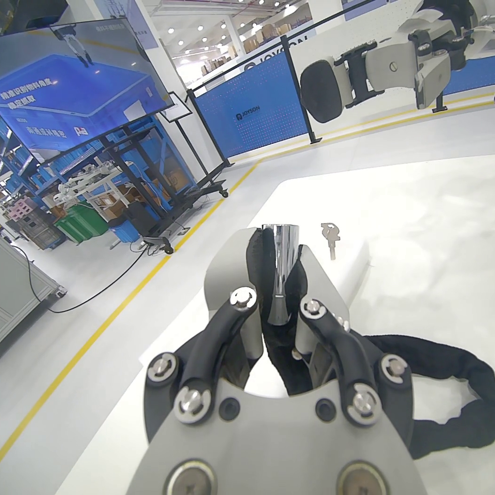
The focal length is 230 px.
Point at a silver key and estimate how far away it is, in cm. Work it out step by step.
Location: (329, 229)
Opposite edges: (329, 222), (334, 259)
Size in the image = √((334 - 329)² + (259 - 222)²) = 37 px
Real size ≈ 5.4 cm
Depth = focal length · real size / size in the image = 230 · 5.4 / 37 = 33.6 cm
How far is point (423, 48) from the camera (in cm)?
16.3
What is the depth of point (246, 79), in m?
2.658
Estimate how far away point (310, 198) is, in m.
0.566
